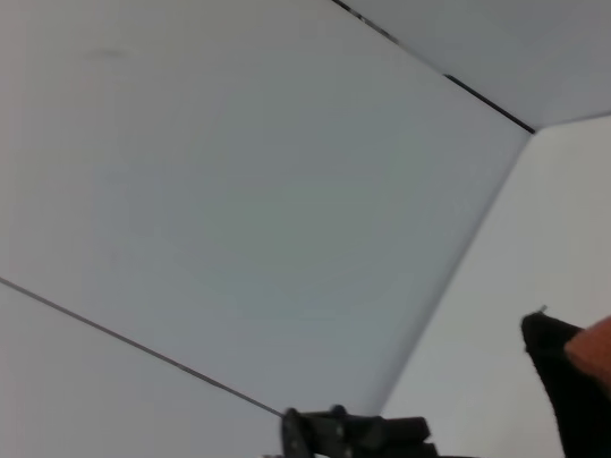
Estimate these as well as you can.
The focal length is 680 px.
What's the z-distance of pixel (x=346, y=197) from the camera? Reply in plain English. The distance between the lens and pixel (x=346, y=197) is 0.727 meters.
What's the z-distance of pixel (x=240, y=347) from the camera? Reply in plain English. The distance between the lens and pixel (x=240, y=347) is 0.707 meters.
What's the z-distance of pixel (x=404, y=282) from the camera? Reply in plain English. The distance between the lens and pixel (x=404, y=282) is 0.750 meters.
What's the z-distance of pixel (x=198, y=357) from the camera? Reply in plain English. The distance between the lens and pixel (x=198, y=357) is 0.695 meters.
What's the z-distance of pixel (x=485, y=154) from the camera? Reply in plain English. The distance between the lens and pixel (x=485, y=154) is 0.765 meters.
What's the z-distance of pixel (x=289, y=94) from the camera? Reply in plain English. The distance between the lens and pixel (x=289, y=94) is 0.703 meters.
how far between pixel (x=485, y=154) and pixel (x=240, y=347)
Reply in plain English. From pixel (x=485, y=154) to pixel (x=240, y=347) it is 0.341 meters.
